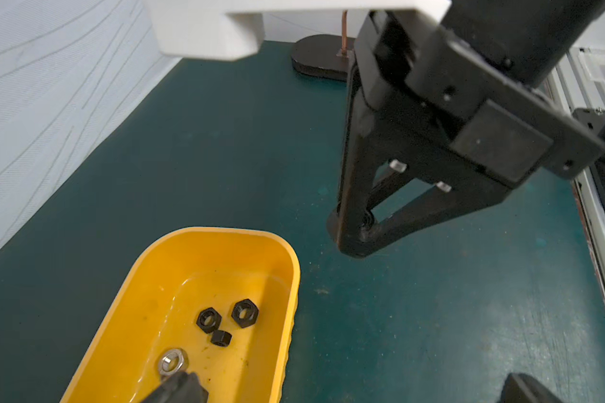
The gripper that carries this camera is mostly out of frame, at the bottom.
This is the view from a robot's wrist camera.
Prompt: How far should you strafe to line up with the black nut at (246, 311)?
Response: Something like 112 millimetres to the left.

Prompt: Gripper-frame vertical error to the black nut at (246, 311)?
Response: Shift 158 millimetres down.

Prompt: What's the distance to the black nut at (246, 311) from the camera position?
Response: 344 millimetres from the camera.

